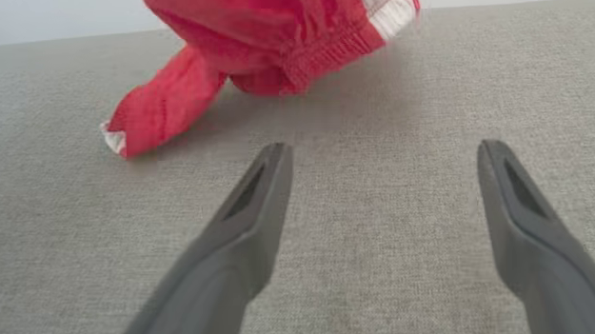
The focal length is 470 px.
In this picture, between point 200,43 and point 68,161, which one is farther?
point 68,161

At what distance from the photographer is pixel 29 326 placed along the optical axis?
0.701ft

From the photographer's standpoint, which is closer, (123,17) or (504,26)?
(504,26)

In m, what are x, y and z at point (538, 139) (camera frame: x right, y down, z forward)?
(0.126, -0.014, 0.225)

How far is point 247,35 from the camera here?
20.1cm

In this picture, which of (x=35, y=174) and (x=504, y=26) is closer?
(x=35, y=174)

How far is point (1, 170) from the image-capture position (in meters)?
0.301

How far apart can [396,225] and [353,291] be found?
0.117 ft

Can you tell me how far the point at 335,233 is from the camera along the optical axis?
0.209 m

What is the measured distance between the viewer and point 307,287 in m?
0.194

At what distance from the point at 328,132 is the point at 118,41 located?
27.0 cm

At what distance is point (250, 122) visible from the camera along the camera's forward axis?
0.291 m

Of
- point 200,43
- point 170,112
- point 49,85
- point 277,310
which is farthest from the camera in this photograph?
point 49,85

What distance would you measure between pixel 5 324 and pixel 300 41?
16.7cm

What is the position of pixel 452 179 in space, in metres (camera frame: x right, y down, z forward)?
(0.075, 0.006, 0.217)

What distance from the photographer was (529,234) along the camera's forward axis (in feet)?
0.255

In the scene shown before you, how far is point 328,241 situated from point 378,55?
6.82 inches

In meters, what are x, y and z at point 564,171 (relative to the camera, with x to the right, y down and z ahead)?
(0.128, 0.003, 0.205)

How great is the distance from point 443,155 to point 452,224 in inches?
1.83

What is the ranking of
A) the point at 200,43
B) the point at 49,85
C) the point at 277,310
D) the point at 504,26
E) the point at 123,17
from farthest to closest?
the point at 123,17 > the point at 49,85 > the point at 504,26 > the point at 200,43 > the point at 277,310

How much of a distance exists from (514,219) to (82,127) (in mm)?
297

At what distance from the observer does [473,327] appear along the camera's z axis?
0.536ft

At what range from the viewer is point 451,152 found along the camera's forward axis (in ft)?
0.757
